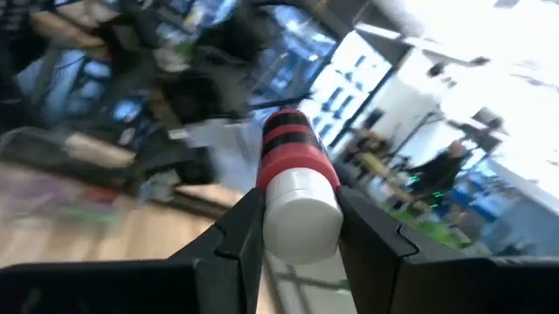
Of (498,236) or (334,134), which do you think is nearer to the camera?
(498,236)

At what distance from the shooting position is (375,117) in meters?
4.608

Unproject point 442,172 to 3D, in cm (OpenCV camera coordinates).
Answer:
(213.3, 22.2, 366.7)

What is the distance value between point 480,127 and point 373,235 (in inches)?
185.96

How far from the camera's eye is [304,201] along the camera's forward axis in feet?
0.287

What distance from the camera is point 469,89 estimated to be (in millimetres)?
3985

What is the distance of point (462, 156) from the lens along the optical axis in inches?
139.93

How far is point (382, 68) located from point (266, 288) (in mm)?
4825

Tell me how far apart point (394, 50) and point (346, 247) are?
5295mm

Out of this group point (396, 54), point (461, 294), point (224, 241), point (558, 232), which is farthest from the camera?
point (396, 54)

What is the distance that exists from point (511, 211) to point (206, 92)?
478.4 centimetres

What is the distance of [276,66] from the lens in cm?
511.8

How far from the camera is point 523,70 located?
10.880 ft

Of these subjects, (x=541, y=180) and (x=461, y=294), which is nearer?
(x=461, y=294)

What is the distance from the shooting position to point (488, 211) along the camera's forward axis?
389.3 centimetres

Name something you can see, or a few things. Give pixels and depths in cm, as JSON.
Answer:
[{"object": "white cap", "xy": [292, 179], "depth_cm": 9.6}]

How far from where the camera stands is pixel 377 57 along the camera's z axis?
4.822 metres

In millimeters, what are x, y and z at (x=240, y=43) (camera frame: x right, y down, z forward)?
(-41, -123, 310)
